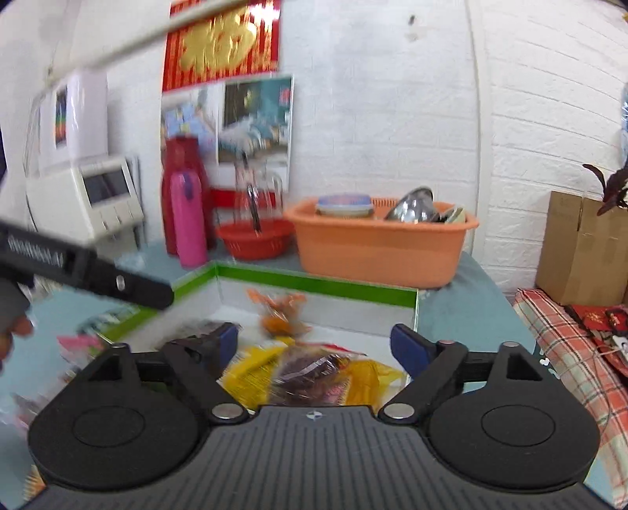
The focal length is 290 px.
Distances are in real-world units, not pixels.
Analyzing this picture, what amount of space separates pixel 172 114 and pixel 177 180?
30.9cm

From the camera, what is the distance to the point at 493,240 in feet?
2.03

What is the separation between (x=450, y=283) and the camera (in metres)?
0.47

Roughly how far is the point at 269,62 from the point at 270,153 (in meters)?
0.23

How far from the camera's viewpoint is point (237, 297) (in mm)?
399

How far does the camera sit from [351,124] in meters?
0.61

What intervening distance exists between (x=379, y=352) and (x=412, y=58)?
0.61 meters

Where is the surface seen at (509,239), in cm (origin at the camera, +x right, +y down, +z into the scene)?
(47.9, -3.7, 60.7)

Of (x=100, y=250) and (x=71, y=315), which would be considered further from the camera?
(x=100, y=250)

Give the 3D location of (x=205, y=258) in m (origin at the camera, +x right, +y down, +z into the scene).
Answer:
(-0.230, 0.008, 0.587)

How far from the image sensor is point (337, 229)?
0.43m

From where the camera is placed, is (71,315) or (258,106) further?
(258,106)

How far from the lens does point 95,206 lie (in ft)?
2.01

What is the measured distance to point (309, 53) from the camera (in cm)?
57.2

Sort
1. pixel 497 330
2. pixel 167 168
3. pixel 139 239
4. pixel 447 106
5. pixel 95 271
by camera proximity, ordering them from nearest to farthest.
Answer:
pixel 95 271 → pixel 497 330 → pixel 447 106 → pixel 167 168 → pixel 139 239

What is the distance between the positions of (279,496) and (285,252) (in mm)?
619

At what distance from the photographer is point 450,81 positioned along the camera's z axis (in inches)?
20.76

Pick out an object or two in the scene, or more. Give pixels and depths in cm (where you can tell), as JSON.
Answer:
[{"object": "dark bun packet", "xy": [314, 373], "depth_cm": 18.8}, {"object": "orange-trimmed bun packet", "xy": [281, 314]}, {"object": "green-rimmed white box", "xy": [314, 283], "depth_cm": 34.8}]
